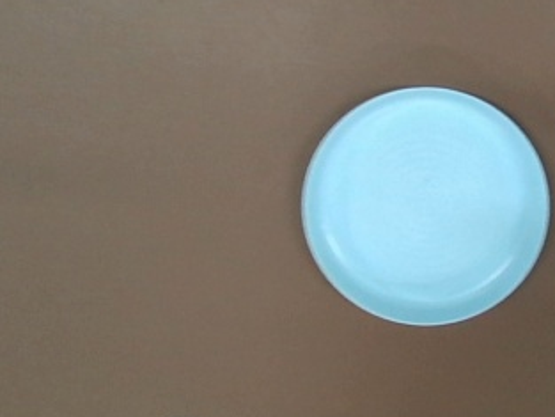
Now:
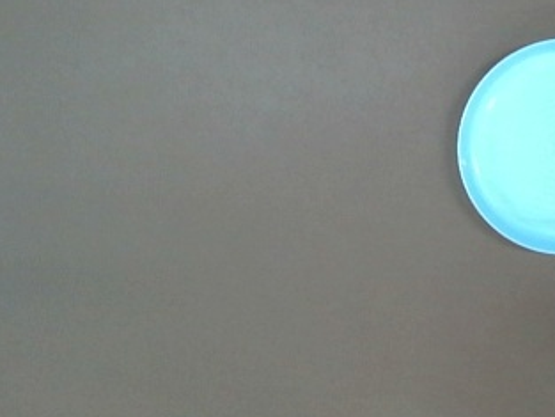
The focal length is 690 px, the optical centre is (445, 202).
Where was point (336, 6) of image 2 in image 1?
[162, 24]
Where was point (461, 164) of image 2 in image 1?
[308, 217]
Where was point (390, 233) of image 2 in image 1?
[229, 289]
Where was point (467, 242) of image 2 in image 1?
[316, 301]
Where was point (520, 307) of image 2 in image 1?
[373, 372]
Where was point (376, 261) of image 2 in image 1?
[212, 319]
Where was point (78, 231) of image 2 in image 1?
out of view
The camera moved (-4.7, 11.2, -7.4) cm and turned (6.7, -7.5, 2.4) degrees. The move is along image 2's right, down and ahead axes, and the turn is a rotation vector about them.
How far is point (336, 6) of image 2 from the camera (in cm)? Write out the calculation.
Match in image 1: (162, 24)
Lens distortion: small
Without the rotation = (162, 24) rotated by (-6.7, 7.5, -2.4) degrees = (262, 123)
Disparity in y = 123 − 6 = 117 px
Pixels from centre = 123 − 202 = -79 px
Depth = (focal length × move down − pixels from centre × move ahead) / disparity = (690 × 11.2 − (-79) × (-7.4)) / 117 = (7728 − 584.6) / 117 = 7143.4 / 117 = 61.1 cm
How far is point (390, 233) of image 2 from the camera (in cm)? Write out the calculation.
Match in image 1: (229, 289)
Lens distortion: small
Without the rotation = (229, 289) rotated by (-6.7, 7.5, -2.4) degrees = (327, 376)
Disparity in y = 376 − 233 = 143 px
Pixels from centre = 376 − 202 = 174 px
Depth = (focal length × move down − pixels from centre × move ahead) / disparity = (690 × 11.2 − 174 × (-7.4)) / 143 = (7728 − (-1287.6)) / 143 = 9015.6 / 143 = 63.0 cm
